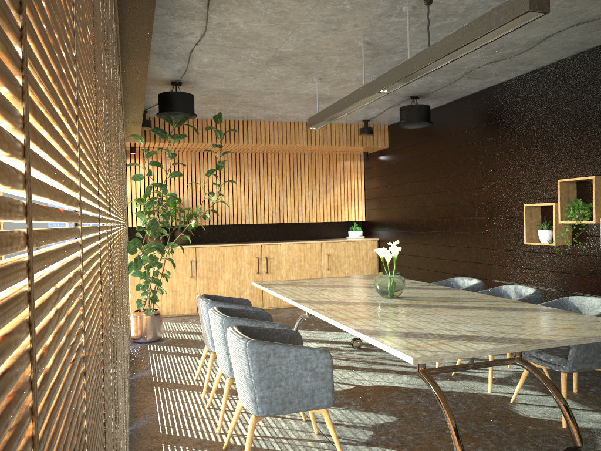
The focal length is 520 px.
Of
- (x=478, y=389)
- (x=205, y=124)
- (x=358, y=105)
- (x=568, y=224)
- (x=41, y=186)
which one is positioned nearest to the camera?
(x=41, y=186)

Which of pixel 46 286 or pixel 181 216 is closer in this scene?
pixel 46 286

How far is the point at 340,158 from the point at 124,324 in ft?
27.2

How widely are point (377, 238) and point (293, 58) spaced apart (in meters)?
5.62

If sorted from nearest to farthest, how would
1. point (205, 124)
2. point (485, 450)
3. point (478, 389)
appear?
point (485, 450) < point (478, 389) < point (205, 124)

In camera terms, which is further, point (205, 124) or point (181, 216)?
point (181, 216)

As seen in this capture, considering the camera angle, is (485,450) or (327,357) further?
(485,450)

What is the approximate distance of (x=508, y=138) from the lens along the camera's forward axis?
22.8 ft

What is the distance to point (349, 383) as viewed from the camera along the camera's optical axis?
535 cm

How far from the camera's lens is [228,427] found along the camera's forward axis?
4.28m

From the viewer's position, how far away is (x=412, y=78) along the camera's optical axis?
4492mm

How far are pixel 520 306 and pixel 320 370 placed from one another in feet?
6.40

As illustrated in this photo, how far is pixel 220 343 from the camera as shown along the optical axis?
428cm

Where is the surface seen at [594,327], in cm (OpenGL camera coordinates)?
(195, -68, -346)

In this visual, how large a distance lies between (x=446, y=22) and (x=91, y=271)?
480cm

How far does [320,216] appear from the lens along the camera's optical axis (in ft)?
36.0

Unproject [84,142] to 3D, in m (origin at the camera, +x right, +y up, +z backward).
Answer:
(-0.29, 0.11, -0.69)

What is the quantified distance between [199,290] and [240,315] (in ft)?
16.2

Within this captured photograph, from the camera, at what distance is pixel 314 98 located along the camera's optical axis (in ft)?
25.4

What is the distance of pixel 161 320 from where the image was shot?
24.7 feet

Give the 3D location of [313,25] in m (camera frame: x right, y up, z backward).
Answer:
(0.12, 1.85, -4.83)

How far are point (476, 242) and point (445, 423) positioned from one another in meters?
3.91

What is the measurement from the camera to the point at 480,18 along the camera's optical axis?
3458mm
